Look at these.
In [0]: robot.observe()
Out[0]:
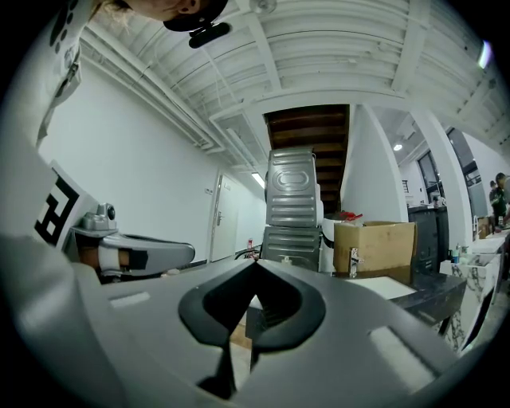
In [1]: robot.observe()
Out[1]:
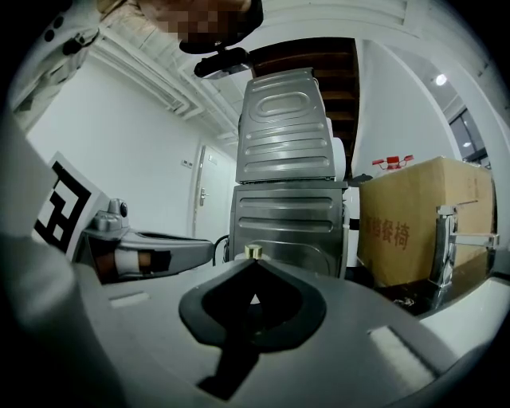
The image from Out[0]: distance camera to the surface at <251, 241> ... 4.1 metres
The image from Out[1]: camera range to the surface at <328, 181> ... 0.4 metres
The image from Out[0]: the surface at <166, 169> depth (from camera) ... 1.5 metres
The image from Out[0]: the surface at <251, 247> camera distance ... 4.1 metres
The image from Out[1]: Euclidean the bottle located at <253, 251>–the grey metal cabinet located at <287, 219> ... 0.3 metres
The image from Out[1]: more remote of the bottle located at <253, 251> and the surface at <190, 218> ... The surface at <190, 218>
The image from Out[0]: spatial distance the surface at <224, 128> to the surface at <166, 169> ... 1.1 metres
